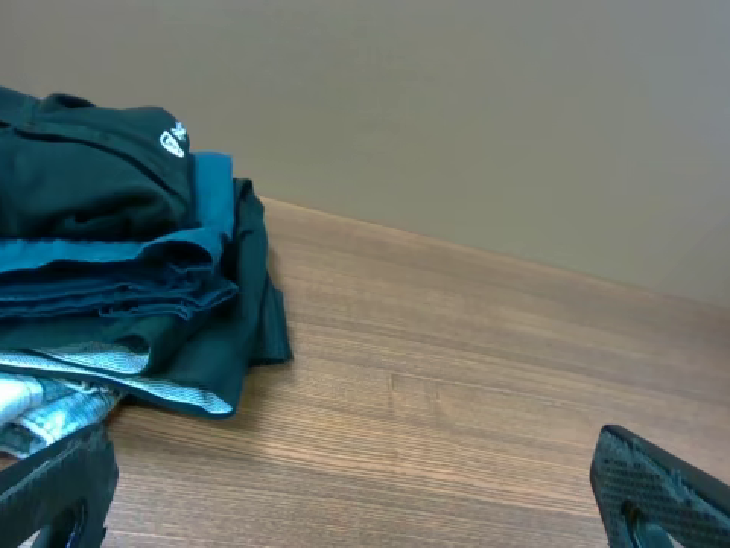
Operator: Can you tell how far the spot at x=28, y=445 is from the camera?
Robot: around 24.2cm
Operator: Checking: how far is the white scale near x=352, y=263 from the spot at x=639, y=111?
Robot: I can't answer that: there isn't a white scale in the photo.
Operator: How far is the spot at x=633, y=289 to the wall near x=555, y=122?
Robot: around 26.5cm
